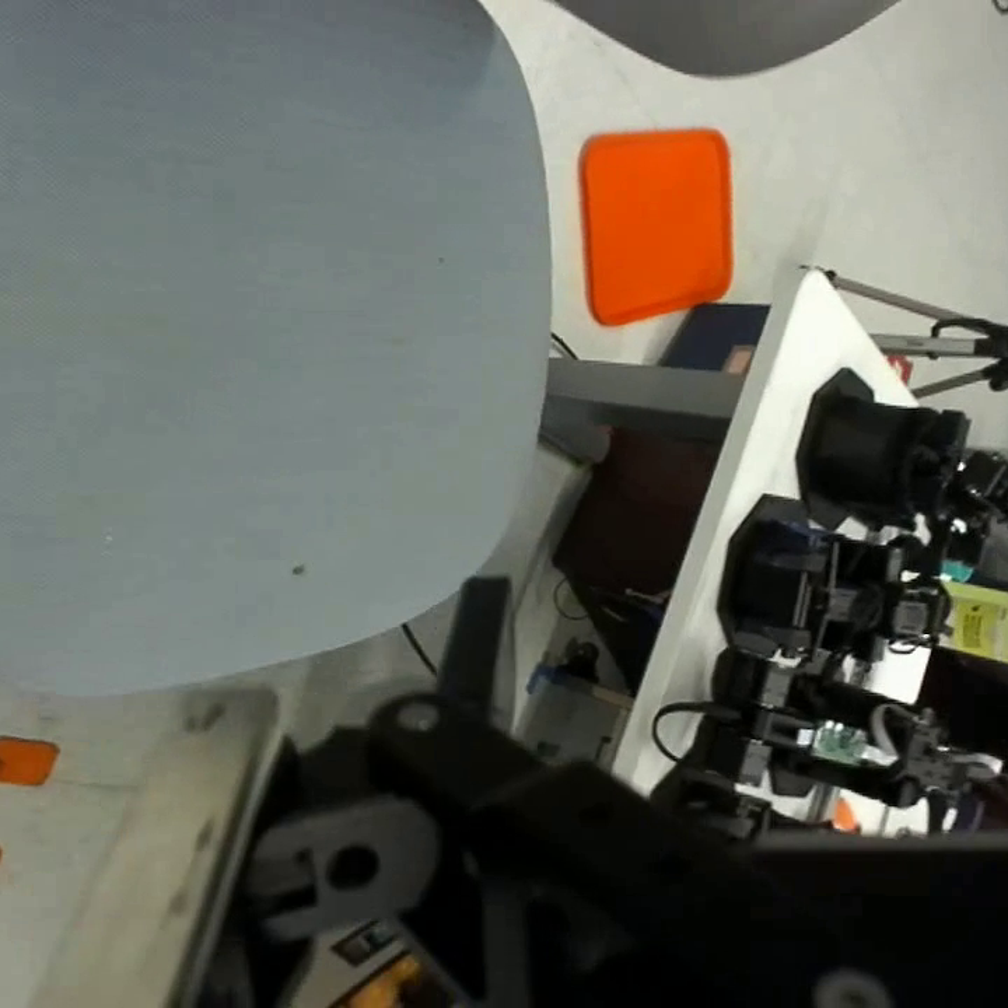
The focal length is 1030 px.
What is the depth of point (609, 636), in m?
1.554
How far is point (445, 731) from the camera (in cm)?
11.0
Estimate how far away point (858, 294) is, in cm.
231.8
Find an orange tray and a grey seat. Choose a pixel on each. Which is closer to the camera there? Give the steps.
Orange tray: pixel (655, 198), depth ≈ 173.4 cm
Grey seat: pixel (177, 207), depth ≈ 55.2 cm
Depths: 55.2 < 173.4
Closer: grey seat
